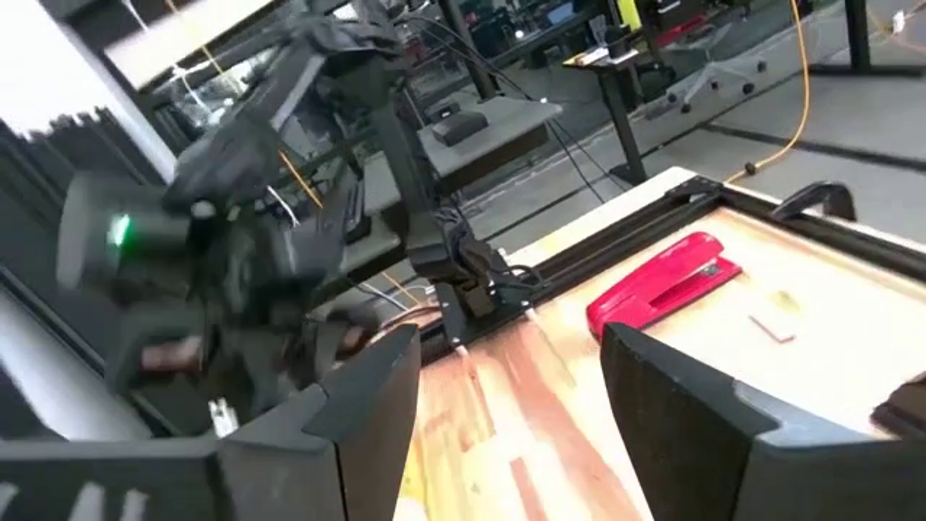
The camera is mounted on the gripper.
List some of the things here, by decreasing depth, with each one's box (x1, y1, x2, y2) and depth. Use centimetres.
1. gray desk: [365, 97, 561, 216], 106.8 cm
2. red stapler: [586, 232, 741, 339], 51.2 cm

